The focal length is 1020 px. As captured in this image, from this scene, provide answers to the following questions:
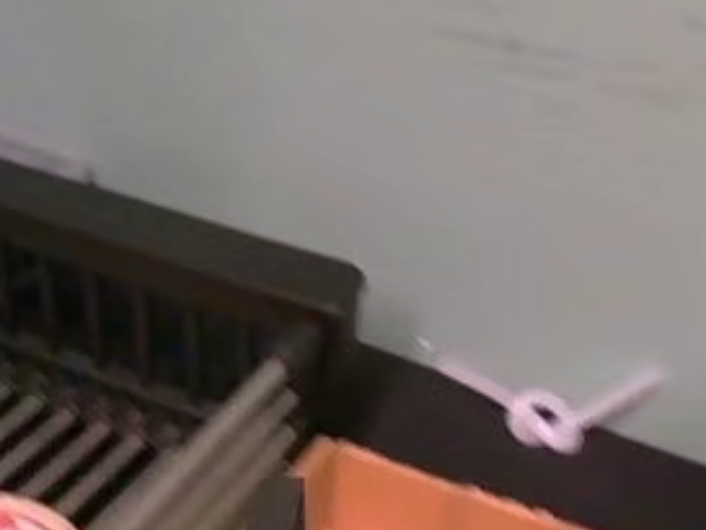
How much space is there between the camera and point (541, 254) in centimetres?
41.6

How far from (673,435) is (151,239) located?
227mm

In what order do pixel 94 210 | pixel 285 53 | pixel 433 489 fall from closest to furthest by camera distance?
pixel 433 489 < pixel 94 210 < pixel 285 53

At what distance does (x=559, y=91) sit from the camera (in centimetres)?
37.9

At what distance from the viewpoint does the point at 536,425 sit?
42.3 cm

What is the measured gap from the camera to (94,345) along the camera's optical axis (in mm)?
423

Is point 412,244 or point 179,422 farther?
point 412,244

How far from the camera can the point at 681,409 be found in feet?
1.359

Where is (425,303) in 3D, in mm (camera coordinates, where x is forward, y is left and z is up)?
(462, -33, -17)

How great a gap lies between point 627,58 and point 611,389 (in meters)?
0.146

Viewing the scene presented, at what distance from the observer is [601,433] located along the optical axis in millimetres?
434

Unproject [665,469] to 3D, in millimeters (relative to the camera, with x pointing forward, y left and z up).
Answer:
(416, -130, -85)

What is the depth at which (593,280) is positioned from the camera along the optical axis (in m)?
0.409

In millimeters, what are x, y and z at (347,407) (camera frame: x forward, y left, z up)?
(450, 1, -61)

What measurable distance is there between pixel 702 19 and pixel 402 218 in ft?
0.525

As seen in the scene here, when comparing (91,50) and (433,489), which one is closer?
(433,489)

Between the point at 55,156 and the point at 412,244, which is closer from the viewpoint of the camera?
the point at 412,244

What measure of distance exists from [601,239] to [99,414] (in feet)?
0.689

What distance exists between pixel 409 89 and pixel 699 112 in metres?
0.119

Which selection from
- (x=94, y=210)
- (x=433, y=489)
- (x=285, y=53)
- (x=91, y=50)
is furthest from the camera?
(x=91, y=50)

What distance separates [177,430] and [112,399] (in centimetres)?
3.1

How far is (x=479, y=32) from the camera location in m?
0.386

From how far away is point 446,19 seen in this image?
391 millimetres
